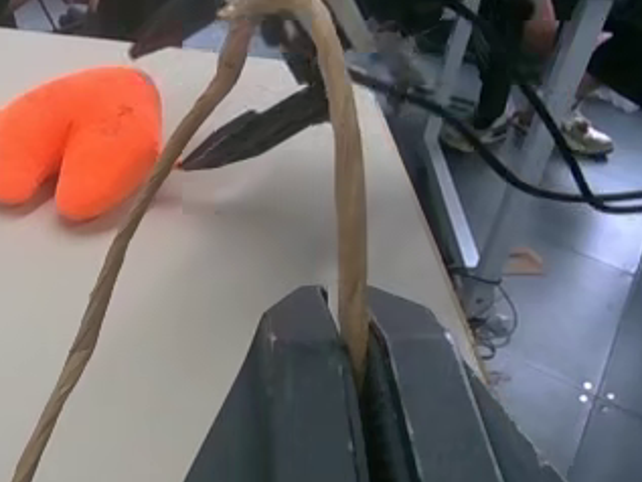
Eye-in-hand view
Operator: Calculate the distance from the surface at (304, 385) to the surface at (304, 478).
Robot: 1 centimetre
Operator: Calculate the distance from the surface at (112, 187) to the surface at (110, 152).
Robot: 2 centimetres
Operator: Calculate the distance from the surface at (112, 79) to the surface at (507, 446).
Robot: 43 centimetres
Operator: Is the camera more than 4 centimetres away from the surface at (304, 478)? (yes/no)
Robot: yes
